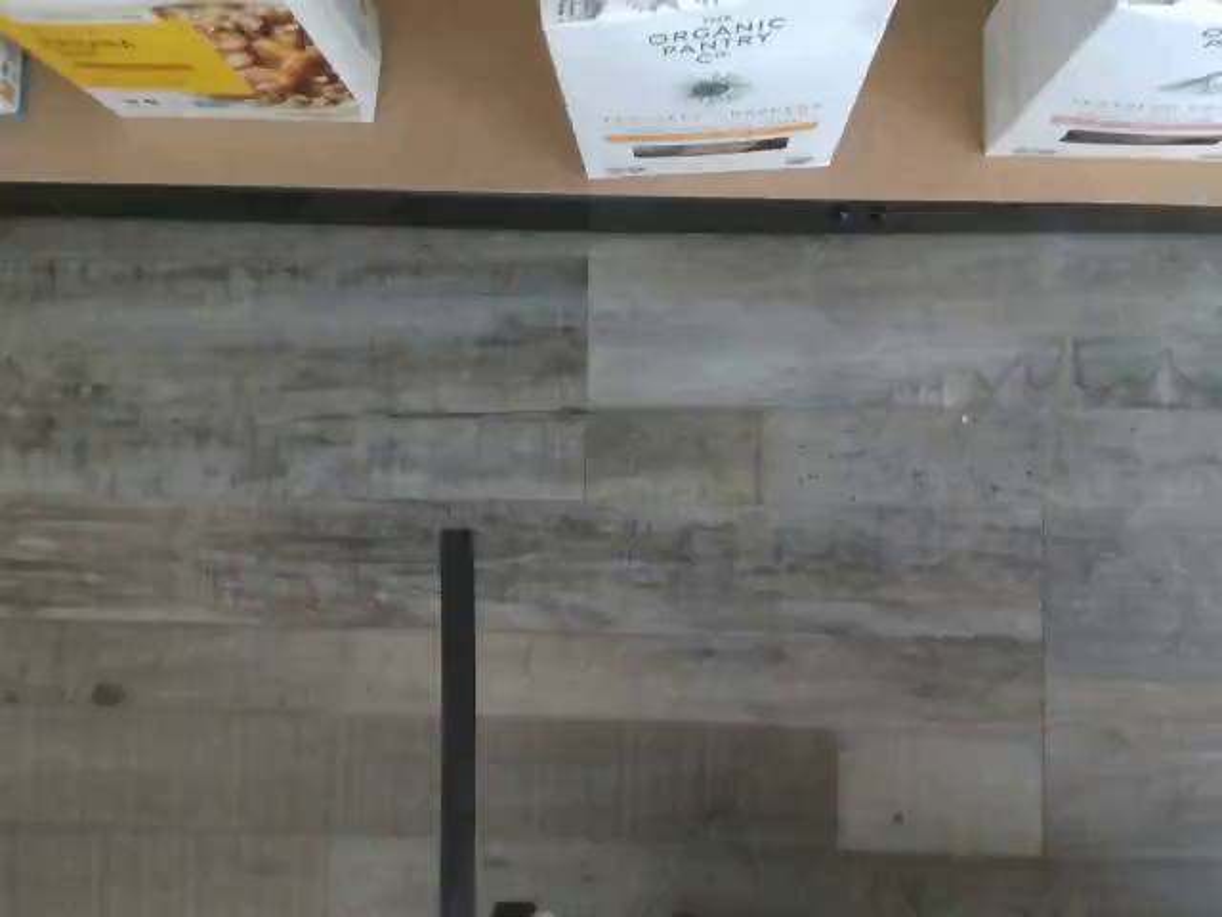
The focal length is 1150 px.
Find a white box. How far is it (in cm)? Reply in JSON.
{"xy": [680, 86], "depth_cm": 44.9}
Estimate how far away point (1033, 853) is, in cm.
61.4
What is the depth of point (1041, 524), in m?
0.622
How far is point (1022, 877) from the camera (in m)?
0.614
